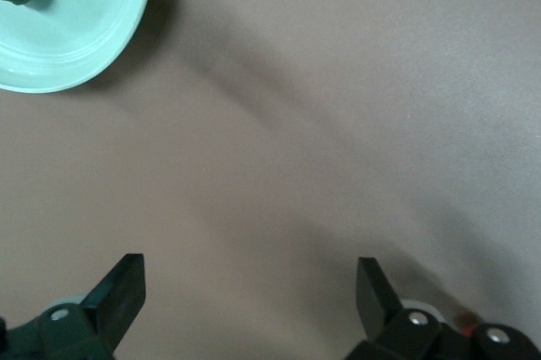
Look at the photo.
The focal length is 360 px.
With depth held fixed, what translation aligns the gripper with the plate at 48,44 in cm? Format: JSON Use signs: + is right and down.
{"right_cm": -15.0, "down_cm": -12.3}
How much approach distance remains between the fingertips and the plate at 48,44 in cm? Format: JSON
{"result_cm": 10.1}
